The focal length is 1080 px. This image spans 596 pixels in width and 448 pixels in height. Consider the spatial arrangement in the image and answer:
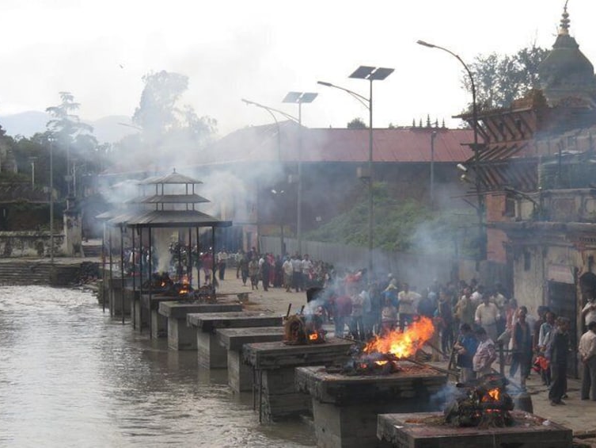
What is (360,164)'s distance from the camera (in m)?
64.6

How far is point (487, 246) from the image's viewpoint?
41.8 m

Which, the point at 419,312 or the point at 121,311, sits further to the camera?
the point at 121,311

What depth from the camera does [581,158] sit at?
87.4 feet

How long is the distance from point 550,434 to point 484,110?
3610 cm

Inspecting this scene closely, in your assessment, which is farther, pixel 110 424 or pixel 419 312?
pixel 419 312

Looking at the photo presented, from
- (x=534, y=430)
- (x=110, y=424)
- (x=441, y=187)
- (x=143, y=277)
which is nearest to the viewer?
(x=534, y=430)

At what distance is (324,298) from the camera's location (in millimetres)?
28691

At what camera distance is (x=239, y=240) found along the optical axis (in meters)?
66.0

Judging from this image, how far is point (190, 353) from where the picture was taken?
29033 millimetres

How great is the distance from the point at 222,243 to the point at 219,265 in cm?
1439

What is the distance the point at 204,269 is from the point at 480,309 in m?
27.3

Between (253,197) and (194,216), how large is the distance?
1145 inches

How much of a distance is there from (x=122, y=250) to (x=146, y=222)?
7.07 metres

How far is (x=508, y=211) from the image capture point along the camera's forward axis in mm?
40382

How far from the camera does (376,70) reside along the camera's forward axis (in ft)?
112

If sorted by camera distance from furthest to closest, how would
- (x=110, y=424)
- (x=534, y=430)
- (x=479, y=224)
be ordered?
(x=479, y=224)
(x=110, y=424)
(x=534, y=430)

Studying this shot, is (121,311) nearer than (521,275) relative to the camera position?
No

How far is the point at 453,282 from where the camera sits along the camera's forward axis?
29349 millimetres

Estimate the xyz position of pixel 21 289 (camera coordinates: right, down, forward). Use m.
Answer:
(-14.18, 3.37, 55.34)

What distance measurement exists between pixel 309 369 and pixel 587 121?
27321 mm

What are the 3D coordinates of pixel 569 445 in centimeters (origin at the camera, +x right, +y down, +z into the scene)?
(310, 252, 1236)

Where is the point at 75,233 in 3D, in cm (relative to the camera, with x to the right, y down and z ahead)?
(-1419, 61, 6881)
